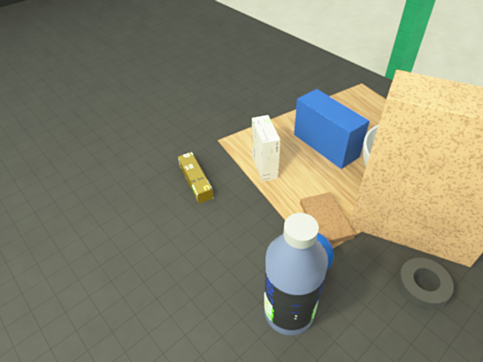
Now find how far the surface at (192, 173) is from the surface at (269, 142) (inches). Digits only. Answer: 5.3
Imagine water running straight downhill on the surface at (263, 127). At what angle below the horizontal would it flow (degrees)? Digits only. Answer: 0
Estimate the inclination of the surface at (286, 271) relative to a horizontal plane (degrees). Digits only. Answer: 63
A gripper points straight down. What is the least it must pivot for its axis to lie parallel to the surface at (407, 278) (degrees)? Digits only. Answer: 90
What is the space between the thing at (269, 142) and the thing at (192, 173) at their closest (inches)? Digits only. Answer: 3.3
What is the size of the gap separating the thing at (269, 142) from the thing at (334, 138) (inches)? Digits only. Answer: 2.8
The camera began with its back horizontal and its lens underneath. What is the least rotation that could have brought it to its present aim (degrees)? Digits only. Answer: 43
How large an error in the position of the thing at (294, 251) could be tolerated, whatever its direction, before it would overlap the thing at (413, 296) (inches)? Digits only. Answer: 4.4
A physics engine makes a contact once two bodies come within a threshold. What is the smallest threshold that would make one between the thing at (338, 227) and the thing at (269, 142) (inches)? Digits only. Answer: 2.4
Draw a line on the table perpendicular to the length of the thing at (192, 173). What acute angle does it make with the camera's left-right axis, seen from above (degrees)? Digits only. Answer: 23
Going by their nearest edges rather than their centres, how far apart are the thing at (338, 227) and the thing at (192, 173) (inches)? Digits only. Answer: 5.3
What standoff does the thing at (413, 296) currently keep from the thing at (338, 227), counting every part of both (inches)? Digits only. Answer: 2.9
